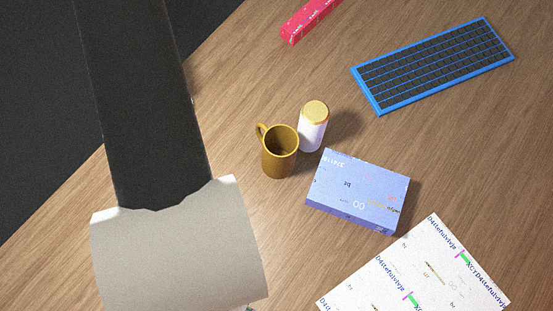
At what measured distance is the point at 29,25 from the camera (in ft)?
6.943

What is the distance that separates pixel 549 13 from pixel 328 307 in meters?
0.888

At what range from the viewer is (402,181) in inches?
37.20

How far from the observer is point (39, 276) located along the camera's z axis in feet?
2.895

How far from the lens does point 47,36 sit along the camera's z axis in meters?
2.100

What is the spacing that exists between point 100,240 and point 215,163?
762mm

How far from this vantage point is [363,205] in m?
0.922

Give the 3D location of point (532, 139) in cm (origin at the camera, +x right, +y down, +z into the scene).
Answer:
(54.6, -3.4, 104.0)

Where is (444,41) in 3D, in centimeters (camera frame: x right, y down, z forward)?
(38.3, -26.1, 111.3)

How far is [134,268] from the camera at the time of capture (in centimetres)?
21.8

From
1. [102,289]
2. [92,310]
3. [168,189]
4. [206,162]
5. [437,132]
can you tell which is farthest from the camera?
[437,132]

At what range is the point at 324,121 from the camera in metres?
0.886

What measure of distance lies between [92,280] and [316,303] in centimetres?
40.8

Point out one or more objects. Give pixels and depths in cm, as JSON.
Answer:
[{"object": "box", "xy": [358, 192], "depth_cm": 93.2}, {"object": "mug", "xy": [278, 145], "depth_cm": 97.9}, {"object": "can", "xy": [312, 124], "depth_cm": 88.5}]

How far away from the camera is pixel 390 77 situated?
3.495ft

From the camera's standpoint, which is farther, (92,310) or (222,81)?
(222,81)

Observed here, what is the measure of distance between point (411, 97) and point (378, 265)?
370 millimetres

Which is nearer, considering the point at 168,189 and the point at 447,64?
the point at 168,189
